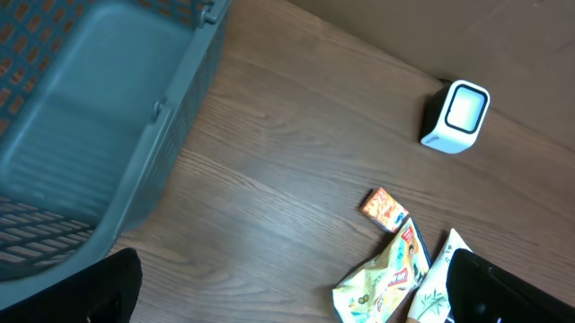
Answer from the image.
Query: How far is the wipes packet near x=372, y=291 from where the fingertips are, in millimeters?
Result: 442
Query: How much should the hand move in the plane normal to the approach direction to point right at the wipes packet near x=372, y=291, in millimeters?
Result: 136 to the right; 327 down
